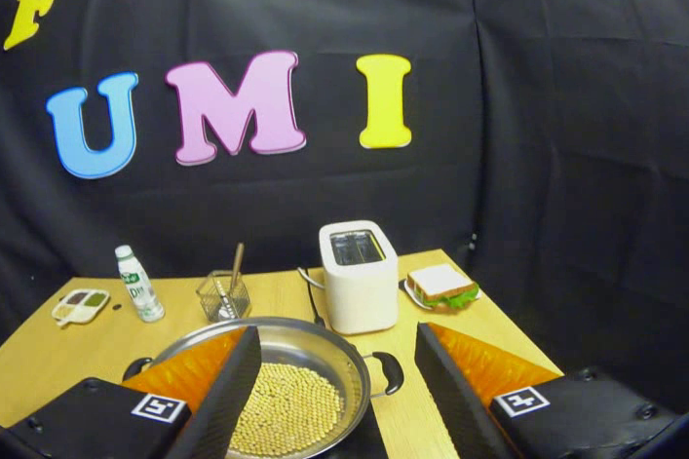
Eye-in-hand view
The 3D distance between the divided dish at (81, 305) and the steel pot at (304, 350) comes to 66.1 cm.
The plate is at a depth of 61.4 cm.
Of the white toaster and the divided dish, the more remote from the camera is the divided dish.
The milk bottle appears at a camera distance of 55.4 cm.
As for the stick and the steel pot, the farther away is the stick.
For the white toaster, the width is 12.4 cm.
